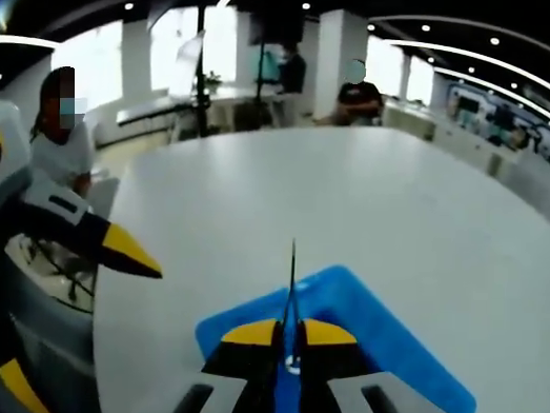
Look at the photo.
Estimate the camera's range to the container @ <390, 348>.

It's about 123 millimetres away.

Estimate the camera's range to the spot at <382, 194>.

It's about 384 millimetres away.

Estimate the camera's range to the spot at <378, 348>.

It's about 133 millimetres away.

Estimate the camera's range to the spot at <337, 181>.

It's about 418 millimetres away.

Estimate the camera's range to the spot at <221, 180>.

It's about 407 millimetres away.

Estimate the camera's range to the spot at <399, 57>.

It's about 3716 millimetres away.

